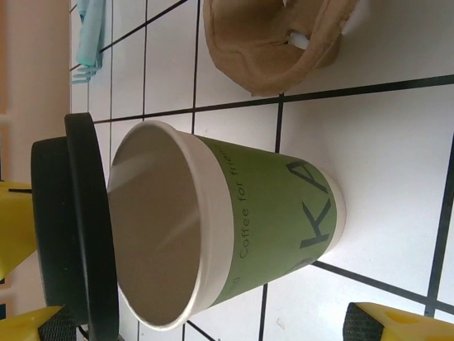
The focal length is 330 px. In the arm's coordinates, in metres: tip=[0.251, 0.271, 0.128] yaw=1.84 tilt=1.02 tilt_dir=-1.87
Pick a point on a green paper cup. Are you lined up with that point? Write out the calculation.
Green paper cup: at (267, 222)
Going straight down, the gripper lands at: (398, 268)
Offset right in the image: about -0.017 m
Offset up in the image: about 0.026 m
Image right, in the arm's axes = (cos(yaw), sin(yaw)) = (cos(1.84), sin(1.84)) = (-0.266, 0.964)
Image up, in the arm's axes = (-sin(yaw), cos(yaw)) = (-0.964, -0.266)
Move = offset right * image right + offset up * image up = -0.017 * (-0.266, 0.964) + 0.026 * (-0.964, -0.266) = (-0.021, -0.023) m
Goal = tip + move = (0.251, 0.271) + (-0.021, -0.023) = (0.230, 0.248) m
Length of the move = sqrt((-0.021)^2 + (-0.023)^2) = 0.031 m
Lined up (within 0.02 m)? 0.031 >= 0.02, so no
